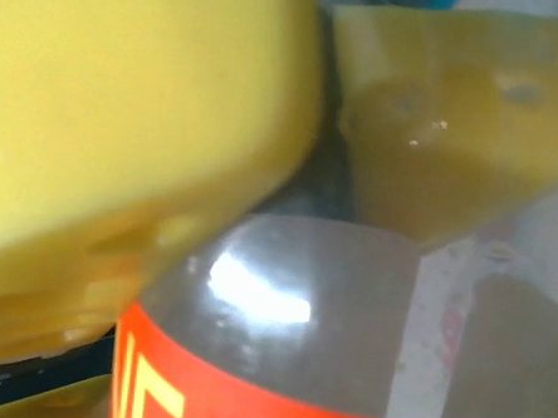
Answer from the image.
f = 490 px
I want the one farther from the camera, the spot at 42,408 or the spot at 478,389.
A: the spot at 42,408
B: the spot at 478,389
A

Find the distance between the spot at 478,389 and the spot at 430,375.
6 millimeters

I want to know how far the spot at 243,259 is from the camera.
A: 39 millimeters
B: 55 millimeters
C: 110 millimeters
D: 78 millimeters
B

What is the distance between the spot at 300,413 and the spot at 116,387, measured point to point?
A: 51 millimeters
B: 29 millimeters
B

